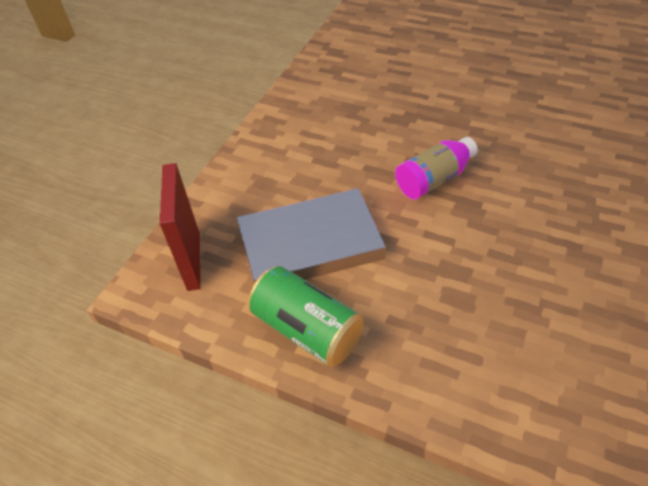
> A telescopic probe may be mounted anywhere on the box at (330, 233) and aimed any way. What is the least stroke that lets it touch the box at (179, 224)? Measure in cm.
5.5
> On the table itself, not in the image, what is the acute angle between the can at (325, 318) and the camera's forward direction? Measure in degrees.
48
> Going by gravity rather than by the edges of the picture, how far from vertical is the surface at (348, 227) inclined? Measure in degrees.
90
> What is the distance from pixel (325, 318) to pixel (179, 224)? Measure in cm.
19.7
